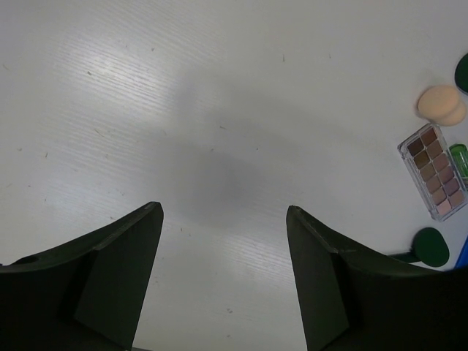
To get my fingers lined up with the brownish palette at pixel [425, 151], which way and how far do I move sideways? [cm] 24.3 to the right
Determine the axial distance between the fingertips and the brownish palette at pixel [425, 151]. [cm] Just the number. 17.1
